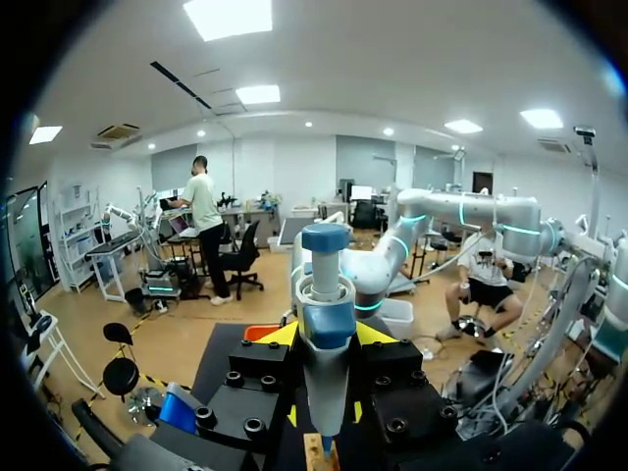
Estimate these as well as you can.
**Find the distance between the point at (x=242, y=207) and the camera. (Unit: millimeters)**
roughly 4230 millimeters

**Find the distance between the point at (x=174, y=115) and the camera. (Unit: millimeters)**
roughly 2248 millimeters

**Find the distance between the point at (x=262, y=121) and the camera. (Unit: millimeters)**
roughly 3400 millimeters

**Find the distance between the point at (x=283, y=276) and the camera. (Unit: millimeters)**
roughly 2875 millimeters

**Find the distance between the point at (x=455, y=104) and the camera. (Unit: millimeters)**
roughly 2154 millimeters

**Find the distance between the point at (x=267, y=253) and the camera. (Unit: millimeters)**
roughly 3696 millimeters

